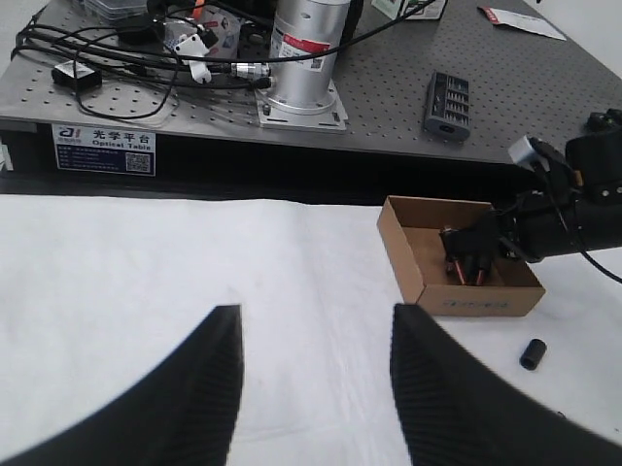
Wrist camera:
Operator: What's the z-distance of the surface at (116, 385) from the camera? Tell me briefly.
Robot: Seen from the camera, the surface at (116, 385) lies at a depth of 41.6 cm.
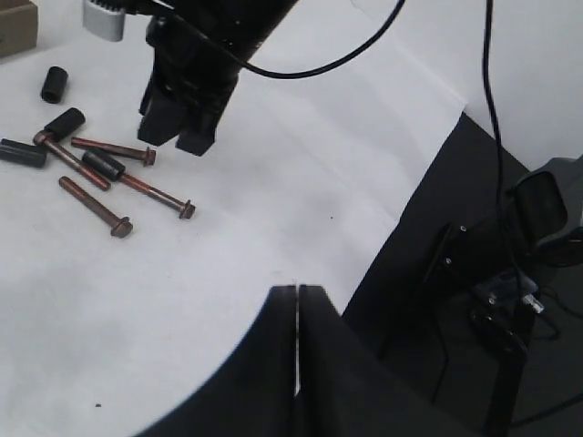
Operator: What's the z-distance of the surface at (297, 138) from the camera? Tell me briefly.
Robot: Seen from the camera, the surface at (297, 138) lies at a depth of 55.8 cm.
